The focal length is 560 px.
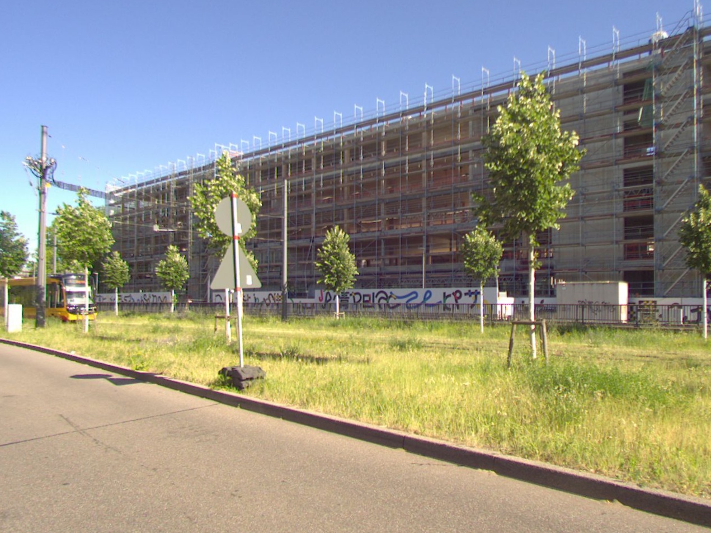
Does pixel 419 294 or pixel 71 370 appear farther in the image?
pixel 419 294

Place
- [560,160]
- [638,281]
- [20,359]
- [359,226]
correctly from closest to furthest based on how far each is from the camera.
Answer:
[560,160], [20,359], [638,281], [359,226]

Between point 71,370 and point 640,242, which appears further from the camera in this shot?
point 640,242

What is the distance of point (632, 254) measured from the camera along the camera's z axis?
43.6 m

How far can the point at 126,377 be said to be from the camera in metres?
10.4

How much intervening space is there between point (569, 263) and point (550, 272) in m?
1.99

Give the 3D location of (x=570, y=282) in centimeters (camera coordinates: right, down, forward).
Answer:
(1544, 114, 3933)

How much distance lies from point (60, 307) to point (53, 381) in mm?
31656

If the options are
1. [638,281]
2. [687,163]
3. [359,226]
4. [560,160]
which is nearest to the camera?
[560,160]

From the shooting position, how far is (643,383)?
6.55 metres

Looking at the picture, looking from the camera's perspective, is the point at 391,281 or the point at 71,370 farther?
the point at 391,281

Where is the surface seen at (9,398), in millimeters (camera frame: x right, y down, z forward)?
(-5123, 1914, 8445)

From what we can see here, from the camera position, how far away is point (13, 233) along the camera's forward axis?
30.8m

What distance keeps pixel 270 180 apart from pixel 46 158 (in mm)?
52961

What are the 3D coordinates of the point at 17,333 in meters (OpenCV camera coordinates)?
(-13.34, 2.59, 22.59)

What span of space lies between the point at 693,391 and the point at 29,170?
96.0ft

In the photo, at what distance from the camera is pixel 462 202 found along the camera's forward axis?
58080mm

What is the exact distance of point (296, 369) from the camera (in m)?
10.6

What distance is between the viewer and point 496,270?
27.9 meters

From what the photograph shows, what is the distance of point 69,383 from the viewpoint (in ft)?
32.3

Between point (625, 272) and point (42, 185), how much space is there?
42.3m

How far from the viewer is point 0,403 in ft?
26.3

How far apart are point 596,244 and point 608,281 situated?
330 centimetres
